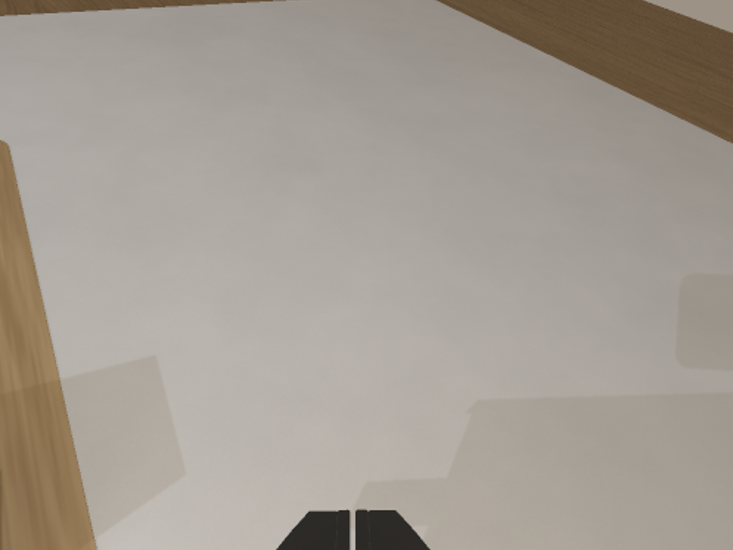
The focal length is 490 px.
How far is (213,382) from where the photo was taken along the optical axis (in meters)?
0.175

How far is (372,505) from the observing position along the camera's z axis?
0.495 feet

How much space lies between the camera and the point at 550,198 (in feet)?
1.007

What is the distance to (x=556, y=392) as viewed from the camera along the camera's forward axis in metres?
0.196

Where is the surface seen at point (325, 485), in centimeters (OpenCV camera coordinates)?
(-1.3, 6.8, 15.3)

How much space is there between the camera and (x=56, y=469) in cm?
14.4

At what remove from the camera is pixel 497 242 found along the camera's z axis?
0.265m

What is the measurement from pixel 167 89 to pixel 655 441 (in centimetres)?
34.6

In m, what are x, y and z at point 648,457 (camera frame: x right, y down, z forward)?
(0.104, 0.068, 0.180)

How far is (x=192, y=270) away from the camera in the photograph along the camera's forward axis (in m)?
0.215

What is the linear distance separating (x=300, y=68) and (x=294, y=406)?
0.308 m

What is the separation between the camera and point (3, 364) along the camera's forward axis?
16.7 centimetres

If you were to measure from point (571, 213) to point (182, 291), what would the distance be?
22.6 cm

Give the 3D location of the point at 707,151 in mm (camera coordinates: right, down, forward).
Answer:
(267, -97, 396)

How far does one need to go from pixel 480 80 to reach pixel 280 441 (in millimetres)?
376

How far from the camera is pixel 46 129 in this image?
0.280 meters
